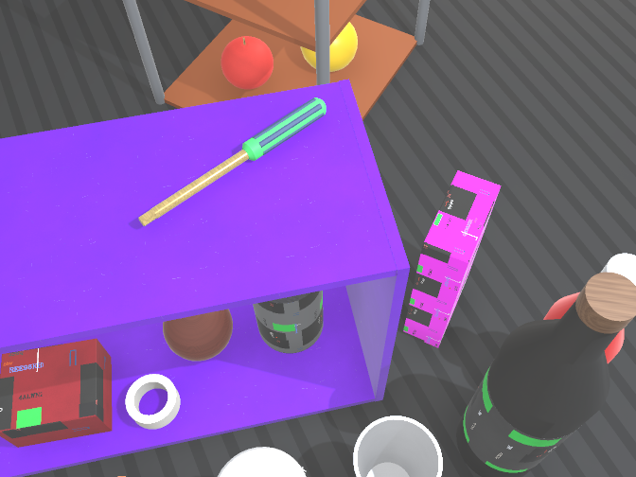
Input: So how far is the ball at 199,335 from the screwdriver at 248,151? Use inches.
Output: 8.8
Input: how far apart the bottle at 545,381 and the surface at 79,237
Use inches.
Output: 12.4
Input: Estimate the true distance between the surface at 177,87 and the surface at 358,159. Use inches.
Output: 18.3
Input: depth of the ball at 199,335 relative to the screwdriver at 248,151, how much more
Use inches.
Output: 6.2
